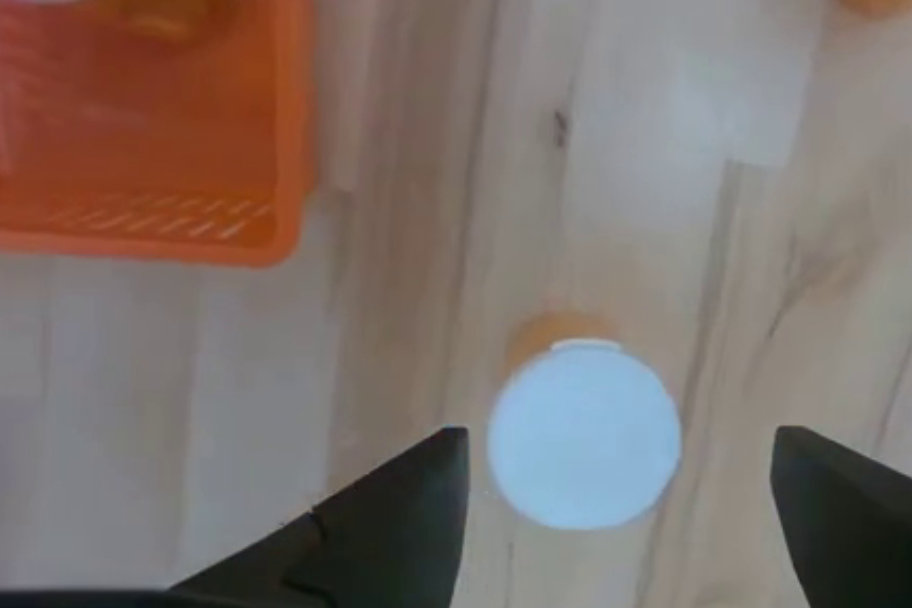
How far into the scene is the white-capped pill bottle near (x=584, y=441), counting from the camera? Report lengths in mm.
roughly 158 mm
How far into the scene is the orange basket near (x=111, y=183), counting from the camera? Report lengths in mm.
roughly 201 mm
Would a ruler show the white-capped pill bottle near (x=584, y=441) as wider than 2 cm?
yes
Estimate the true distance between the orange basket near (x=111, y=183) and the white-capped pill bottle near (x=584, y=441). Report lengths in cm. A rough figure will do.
roughly 16 cm
